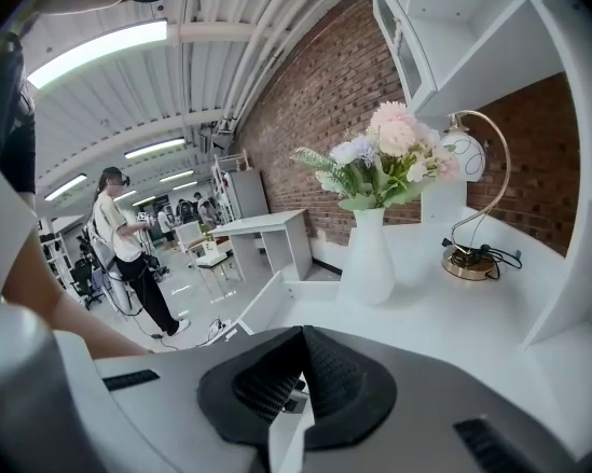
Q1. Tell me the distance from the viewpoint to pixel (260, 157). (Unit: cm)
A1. 265.4 centimetres

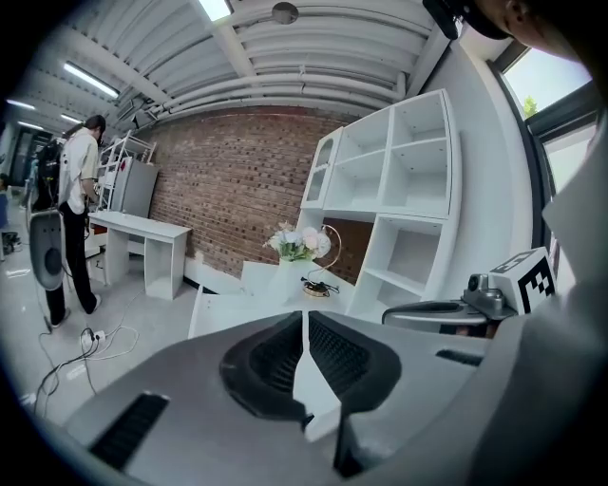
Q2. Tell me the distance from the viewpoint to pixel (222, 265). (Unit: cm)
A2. 156.9 centimetres

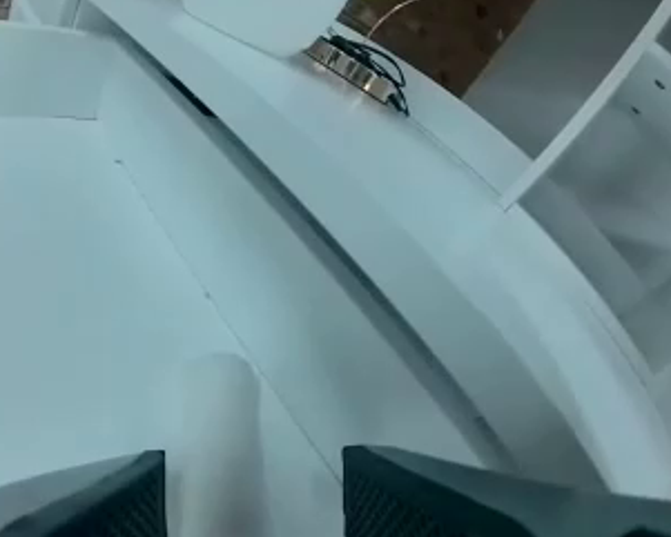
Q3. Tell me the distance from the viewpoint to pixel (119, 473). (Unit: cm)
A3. 6.2 centimetres

